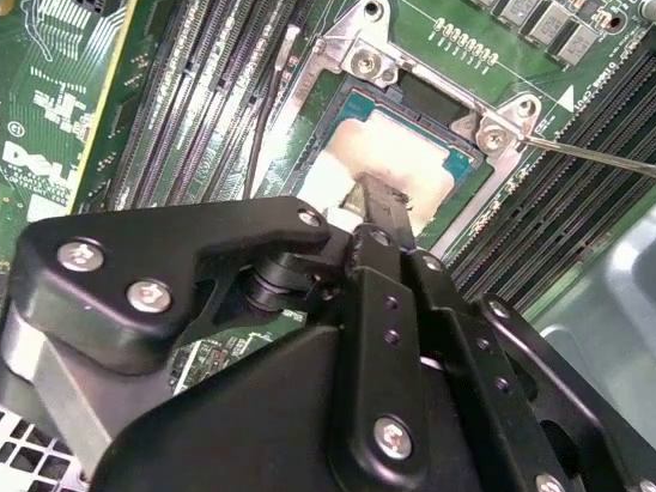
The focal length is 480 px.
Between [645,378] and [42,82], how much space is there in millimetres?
209

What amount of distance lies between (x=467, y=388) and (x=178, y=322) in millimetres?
50

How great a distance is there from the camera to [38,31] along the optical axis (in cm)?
13.9

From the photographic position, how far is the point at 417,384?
74mm

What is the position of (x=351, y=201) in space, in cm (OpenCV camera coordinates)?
(0.8, -1.4, 15.2)

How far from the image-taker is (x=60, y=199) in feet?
0.562

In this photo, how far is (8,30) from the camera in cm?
13.9

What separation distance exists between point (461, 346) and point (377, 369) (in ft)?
0.085

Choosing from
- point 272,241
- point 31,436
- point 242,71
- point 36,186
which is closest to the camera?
point 272,241

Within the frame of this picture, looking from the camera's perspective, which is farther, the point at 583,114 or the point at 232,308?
the point at 583,114

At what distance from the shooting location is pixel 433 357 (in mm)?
98

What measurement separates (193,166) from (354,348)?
107mm

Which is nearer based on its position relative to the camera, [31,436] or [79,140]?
[79,140]

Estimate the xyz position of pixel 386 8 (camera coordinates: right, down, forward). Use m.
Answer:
(0.017, -0.067, 0.132)

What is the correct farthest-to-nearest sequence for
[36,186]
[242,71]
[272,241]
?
[36,186] → [242,71] → [272,241]

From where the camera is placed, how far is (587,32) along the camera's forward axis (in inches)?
5.03

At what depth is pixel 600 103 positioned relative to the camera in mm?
140

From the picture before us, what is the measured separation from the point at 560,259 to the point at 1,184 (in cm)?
20.5

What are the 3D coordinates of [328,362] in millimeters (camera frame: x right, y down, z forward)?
(0, 19, 80)

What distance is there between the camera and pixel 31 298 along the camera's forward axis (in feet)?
0.214

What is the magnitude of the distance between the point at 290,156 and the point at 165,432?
0.113 meters

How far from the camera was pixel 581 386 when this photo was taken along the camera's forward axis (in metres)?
0.102
